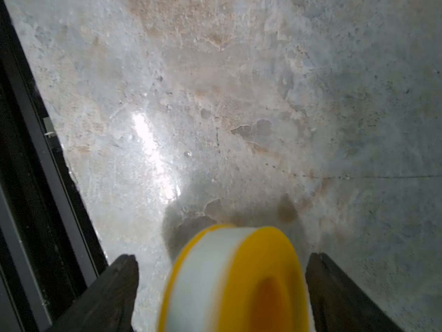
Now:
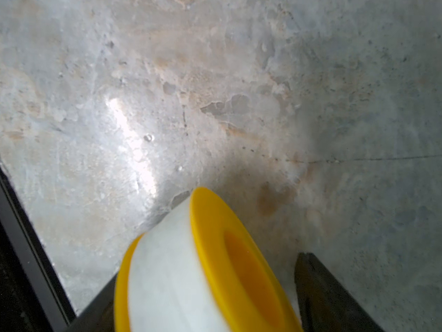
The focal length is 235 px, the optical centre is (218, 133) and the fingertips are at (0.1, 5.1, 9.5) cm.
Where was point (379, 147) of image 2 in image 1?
[385, 166]
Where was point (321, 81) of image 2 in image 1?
[333, 109]
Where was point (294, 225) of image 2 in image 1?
[310, 233]
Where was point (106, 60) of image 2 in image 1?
[156, 91]
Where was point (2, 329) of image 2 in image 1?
[60, 309]
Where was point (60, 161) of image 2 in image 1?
[116, 171]
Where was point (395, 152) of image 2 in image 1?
[401, 172]
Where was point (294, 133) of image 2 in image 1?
[310, 152]
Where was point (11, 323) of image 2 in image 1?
[66, 304]
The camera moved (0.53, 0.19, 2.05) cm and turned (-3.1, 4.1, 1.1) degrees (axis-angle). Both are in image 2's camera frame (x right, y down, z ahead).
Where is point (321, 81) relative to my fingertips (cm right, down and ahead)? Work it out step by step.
In image 1: (333, 109)
Lens distortion: small, but non-square pixels can throw off triangulation
Depth ~ 9.6 cm
Right of the camera = (x - centre x) * depth / focal length = (321 - 218) * 9.6 / 235 = 4.2 cm
Down from the camera = (y - centre y) * depth / focal length = (81 - 133) * 9.6 / 235 = -2.1 cm
Offset = (right, down, depth) - fingertips = (4.2, -2.1, 9.6) - (0.1, 5.1, 9.5) = (4.1, -7.2, 0.1) cm
Between the fingers? no
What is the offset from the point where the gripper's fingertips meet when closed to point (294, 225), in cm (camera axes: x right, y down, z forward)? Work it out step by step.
In image 1: (310, 233)
Lens distortion: small, but non-square pixels can throw off triangulation
Depth ~ 10.0 cm
Right of the camera ~ 3.2 cm
Down from the camera ~ 3.7 cm
Offset = (right, down, depth) - fingertips = (3.2, 3.7, 10.0) - (0.1, 5.1, 9.5) = (3.1, -1.4, 0.5) cm
Between the fingers? maybe
